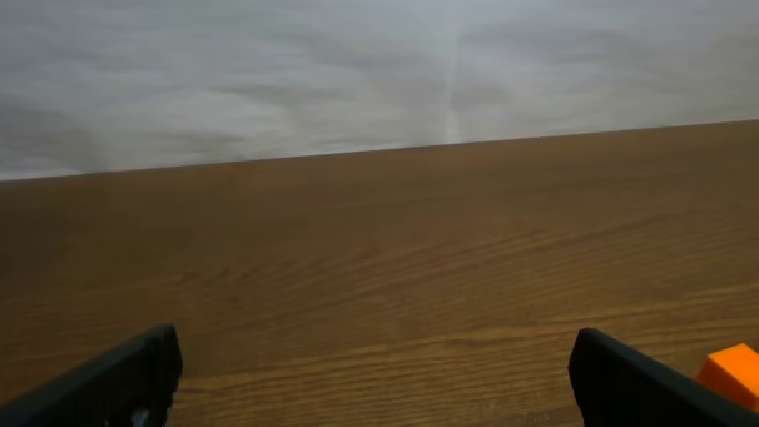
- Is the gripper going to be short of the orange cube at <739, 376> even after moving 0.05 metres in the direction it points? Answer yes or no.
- yes
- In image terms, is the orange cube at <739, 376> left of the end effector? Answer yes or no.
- no
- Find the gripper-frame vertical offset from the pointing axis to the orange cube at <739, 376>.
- 0.103 metres down
